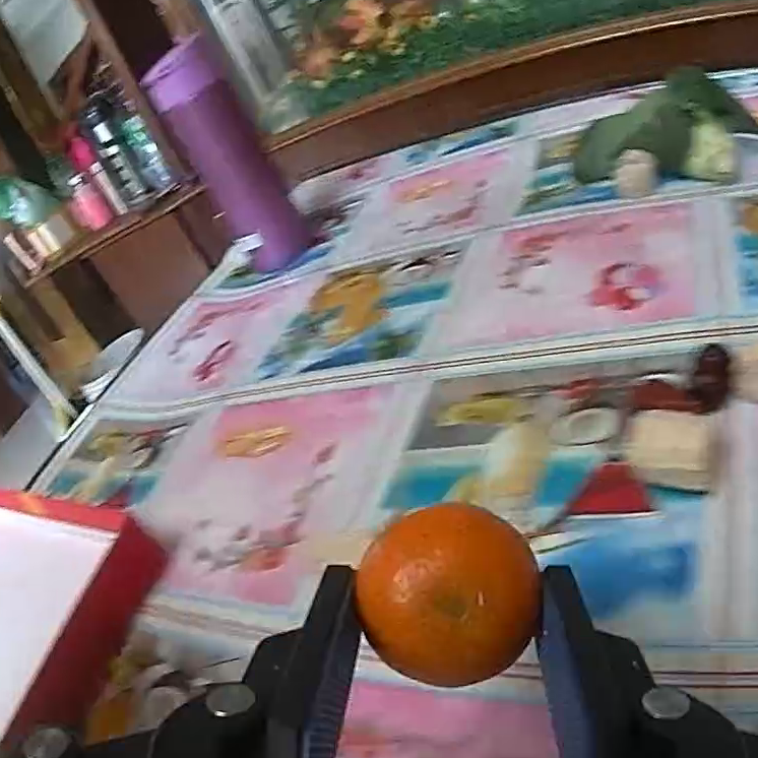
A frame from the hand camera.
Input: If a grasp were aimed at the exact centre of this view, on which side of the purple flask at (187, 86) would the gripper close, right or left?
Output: right
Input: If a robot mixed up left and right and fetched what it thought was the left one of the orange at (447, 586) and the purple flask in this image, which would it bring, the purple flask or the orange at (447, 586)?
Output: the orange
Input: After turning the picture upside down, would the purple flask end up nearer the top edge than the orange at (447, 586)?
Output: no
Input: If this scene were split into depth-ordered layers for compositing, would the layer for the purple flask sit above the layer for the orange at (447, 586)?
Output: no
